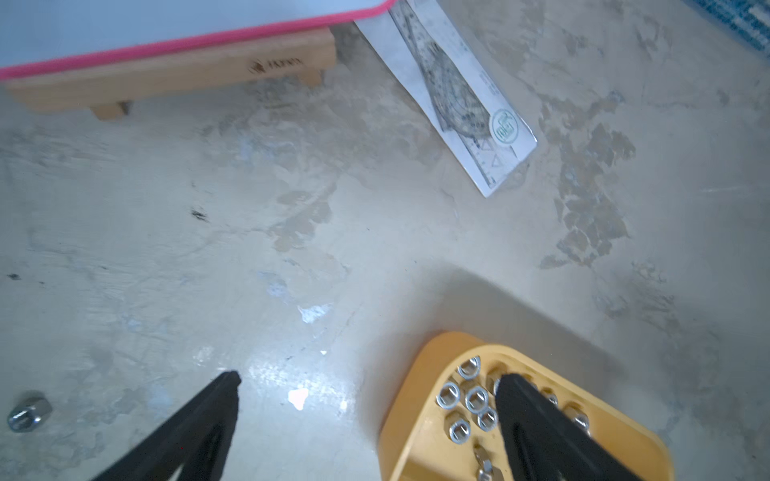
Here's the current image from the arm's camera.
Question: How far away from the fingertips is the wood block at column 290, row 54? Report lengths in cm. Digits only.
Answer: 19.0

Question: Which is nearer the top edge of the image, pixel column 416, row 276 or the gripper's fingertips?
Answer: pixel column 416, row 276

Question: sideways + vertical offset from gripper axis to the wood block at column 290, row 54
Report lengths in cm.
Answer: left 5.5, up 10.7

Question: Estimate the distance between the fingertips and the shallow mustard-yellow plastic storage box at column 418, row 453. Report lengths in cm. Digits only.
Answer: 21.4

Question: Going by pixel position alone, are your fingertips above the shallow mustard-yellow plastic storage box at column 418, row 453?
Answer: yes

